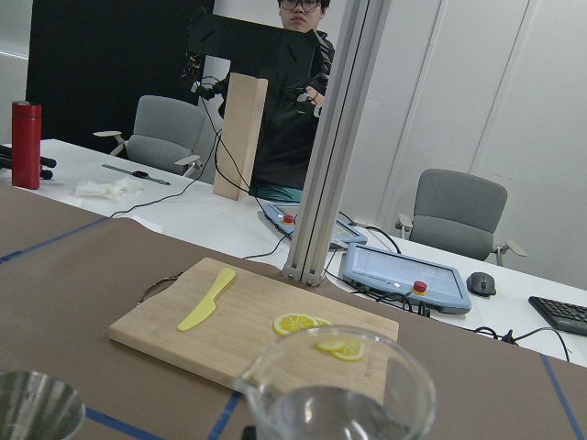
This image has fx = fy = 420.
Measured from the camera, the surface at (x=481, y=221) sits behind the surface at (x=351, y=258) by 1.1 m.
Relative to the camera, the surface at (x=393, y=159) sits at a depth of 2.5 m.
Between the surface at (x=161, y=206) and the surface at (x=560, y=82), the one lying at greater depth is the surface at (x=560, y=82).
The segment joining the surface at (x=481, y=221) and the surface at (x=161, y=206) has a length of 1.6 m.
